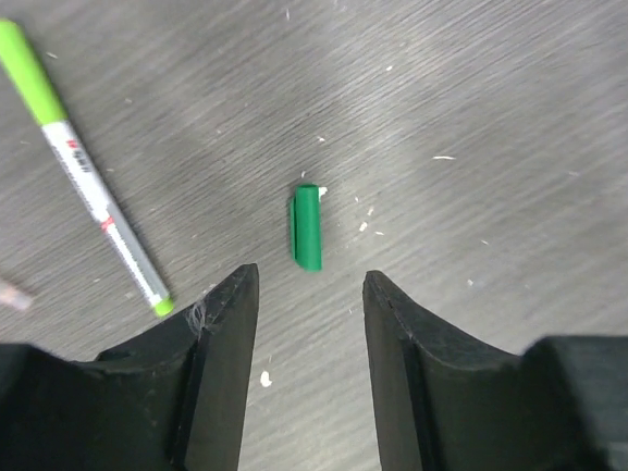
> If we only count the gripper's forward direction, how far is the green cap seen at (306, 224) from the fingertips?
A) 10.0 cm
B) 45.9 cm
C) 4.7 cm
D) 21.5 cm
C
